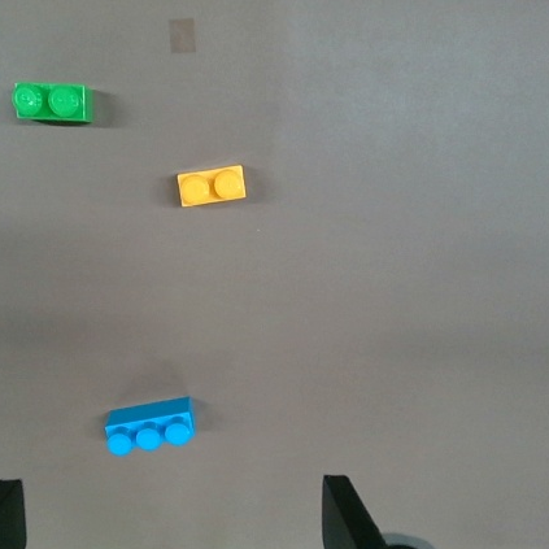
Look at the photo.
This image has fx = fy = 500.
Query: Assuming grippers parked at each side edge of the image and the closer one picks things up, will the left gripper pick up the block near (147,426)?
[A] no
[B] yes
Result: [B] yes
Query: Is the block near (147,426) neither right of the centre nor in the exact middle of the photo?
[A] no
[B] yes
Result: [B] yes
